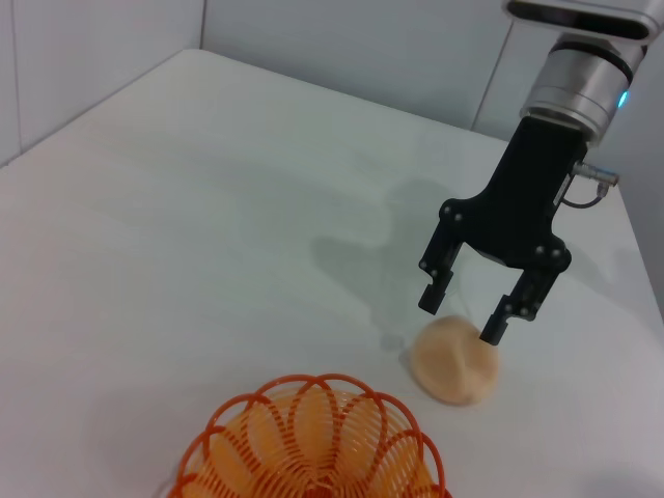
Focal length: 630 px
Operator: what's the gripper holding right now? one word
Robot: Nothing
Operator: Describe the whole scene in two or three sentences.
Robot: A robot arm with a black two-finger gripper reaches down over a white table, with its fingers open above a round, tan object. An orange-red woven basket with a looped rim is partly visible at the bottom of the view. Pale panels stand behind the table.
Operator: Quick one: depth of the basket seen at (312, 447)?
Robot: 37.0 cm
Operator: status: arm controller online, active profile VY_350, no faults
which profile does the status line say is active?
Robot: The active profile is VY_350.
